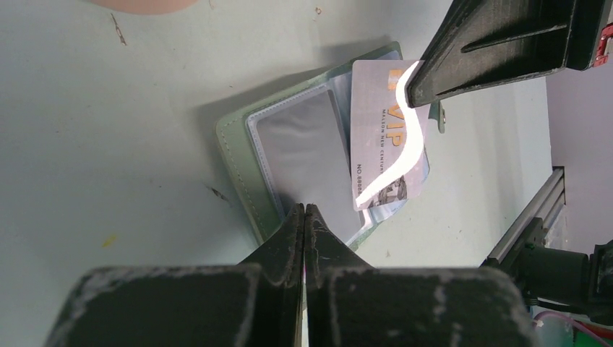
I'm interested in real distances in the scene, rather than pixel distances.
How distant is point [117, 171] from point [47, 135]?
0.02m
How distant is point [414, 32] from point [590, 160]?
0.55m
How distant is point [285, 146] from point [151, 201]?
0.06m
